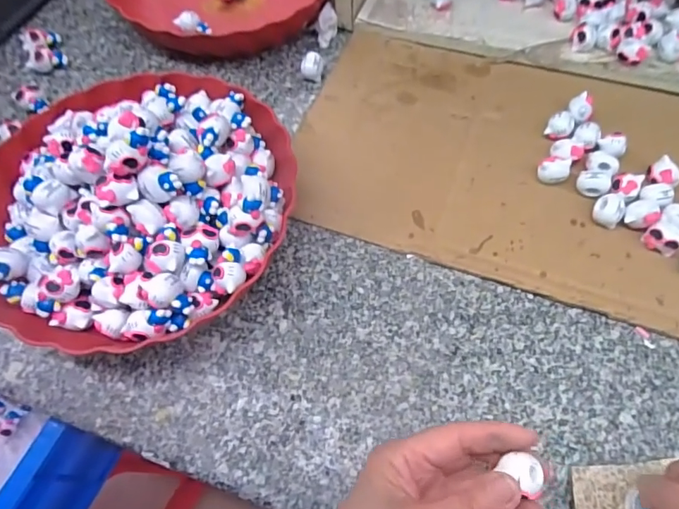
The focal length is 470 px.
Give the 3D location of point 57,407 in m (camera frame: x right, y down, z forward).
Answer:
(-0.198, 0.108, 0.347)

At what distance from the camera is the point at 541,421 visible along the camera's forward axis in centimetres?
31.8

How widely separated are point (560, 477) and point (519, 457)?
93 millimetres

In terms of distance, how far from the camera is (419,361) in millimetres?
343

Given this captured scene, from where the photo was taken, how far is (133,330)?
32.2cm

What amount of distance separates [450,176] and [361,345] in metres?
0.17

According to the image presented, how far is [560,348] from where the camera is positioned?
1.117ft

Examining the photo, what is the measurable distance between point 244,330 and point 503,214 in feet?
0.76

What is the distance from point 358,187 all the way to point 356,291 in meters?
0.10

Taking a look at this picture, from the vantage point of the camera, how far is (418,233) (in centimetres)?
38.6

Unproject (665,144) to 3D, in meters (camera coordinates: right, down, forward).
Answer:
(0.297, -0.100, 0.409)

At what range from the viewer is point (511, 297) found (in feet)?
1.18

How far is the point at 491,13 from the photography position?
19.57 inches

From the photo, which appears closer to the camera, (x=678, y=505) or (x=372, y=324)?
(x=678, y=505)

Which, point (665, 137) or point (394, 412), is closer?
point (394, 412)

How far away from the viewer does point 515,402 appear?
325 millimetres

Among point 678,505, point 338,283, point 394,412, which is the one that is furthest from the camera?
point 338,283

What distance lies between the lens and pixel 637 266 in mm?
359

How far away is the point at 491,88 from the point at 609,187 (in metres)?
0.15

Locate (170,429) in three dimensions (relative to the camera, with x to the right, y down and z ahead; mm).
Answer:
(-115, 121, 334)

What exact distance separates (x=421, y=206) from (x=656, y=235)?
0.610 ft

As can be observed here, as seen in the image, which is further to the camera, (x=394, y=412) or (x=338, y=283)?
(x=338, y=283)

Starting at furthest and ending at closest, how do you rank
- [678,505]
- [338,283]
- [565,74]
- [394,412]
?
[565,74] → [338,283] → [394,412] → [678,505]
